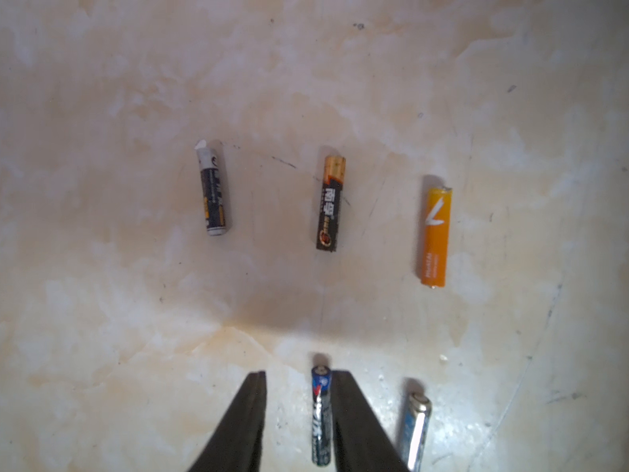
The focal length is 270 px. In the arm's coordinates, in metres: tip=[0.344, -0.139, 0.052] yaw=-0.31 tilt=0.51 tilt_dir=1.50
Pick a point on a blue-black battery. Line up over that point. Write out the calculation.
Blue-black battery: at (322, 416)
Going straight down, the gripper lands at: (307, 339)
Gap right in the picture ≈ 0.008 m
Gap up in the picture ≈ -0.033 m
Picture right, in the arm's axes = (cos(yaw), sin(yaw)) = (cos(-0.31), sin(-0.31)) = (0.952, -0.305)
Picture up, in the arm's axes = (-sin(yaw), cos(yaw)) = (0.305, 0.952)
Move = gap right · picture right + gap up · picture up = 0.008 · (0.952, -0.305) + (-0.033) · (0.305, 0.952) = (-0.002, -0.034) m
Goal = tip + move = (0.344, -0.139) + (-0.002, -0.034) = (0.342, -0.173) m
Length of the move = √((-0.002)² + (-0.034)²) = 0.034 m
Lined up before moving (within 0.02 m)? 0.034 ≥ 0.02, so no
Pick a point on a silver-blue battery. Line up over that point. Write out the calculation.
Silver-blue battery: at (415, 429)
Going straight down, the gripper lands at: (307, 339)
Gap right in the picture ≈ 0.051 m
Gap up in the picture ≈ -0.034 m
Picture right, in the arm's axes = (cos(yaw), sin(yaw)) = (cos(-0.31), sin(-0.31)) = (0.952, -0.305)
Picture up, in the arm's axes = (-sin(yaw), cos(yaw)) = (0.305, 0.952)
Move = gap right · picture right + gap up · picture up = 0.051 · (0.952, -0.305) + (-0.034) · (0.305, 0.952) = (0.038, -0.048) m
Goal = tip + move = (0.344, -0.139) + (0.038, -0.048) = (0.382, -0.187) m
Length of the move = √(0.038² + (-0.048)²) = 0.061 m
Lined up before moving (within 0.02 m)? 0.061 ≥ 0.02, so no
